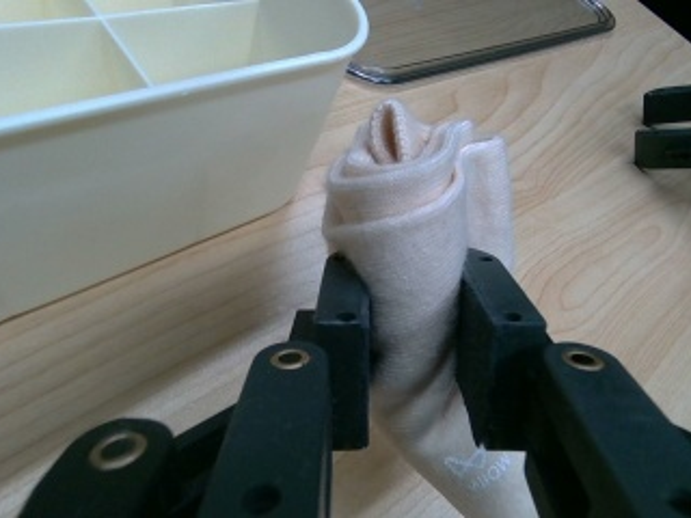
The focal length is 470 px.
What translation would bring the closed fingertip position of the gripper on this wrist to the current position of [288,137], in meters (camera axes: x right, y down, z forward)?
(-0.032, -0.046, 0.034)

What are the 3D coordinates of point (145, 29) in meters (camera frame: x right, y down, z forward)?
(-0.067, -0.077, 0.158)

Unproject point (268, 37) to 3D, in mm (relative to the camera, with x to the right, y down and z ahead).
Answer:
(-29, -85, 180)

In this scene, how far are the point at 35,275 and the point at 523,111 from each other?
0.867 feet

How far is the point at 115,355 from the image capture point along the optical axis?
145 millimetres

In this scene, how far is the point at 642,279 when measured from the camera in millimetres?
232

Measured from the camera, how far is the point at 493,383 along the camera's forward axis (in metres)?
0.075

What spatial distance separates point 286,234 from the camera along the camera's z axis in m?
0.186

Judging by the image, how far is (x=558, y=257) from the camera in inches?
8.77

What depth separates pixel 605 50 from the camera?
1.202ft

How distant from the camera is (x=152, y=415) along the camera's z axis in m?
0.139

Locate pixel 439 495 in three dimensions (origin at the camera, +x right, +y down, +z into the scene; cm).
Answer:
(3.0, 7.6, 14.9)

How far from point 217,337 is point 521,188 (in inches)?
6.77

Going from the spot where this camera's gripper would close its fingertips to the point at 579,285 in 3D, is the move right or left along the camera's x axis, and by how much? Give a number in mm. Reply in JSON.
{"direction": "right", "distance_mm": 97}

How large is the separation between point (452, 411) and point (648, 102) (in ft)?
1.017

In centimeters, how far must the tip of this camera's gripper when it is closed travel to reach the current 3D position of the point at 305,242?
8.0

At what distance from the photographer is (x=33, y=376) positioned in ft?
0.446

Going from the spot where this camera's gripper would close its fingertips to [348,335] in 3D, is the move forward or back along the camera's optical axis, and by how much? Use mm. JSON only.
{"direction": "back", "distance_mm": 37}

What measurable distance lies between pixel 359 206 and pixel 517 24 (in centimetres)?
33.0

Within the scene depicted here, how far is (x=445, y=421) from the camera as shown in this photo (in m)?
0.096

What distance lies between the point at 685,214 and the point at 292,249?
0.246 m

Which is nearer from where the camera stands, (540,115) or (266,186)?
(266,186)

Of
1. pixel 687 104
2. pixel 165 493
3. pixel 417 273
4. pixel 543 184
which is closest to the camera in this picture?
pixel 165 493

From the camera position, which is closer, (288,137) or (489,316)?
(489,316)

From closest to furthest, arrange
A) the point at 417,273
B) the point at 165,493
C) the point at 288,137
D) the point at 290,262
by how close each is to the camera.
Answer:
the point at 165,493 → the point at 417,273 → the point at 288,137 → the point at 290,262

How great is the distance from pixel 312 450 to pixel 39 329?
0.125 meters

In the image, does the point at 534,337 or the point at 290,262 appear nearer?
the point at 534,337
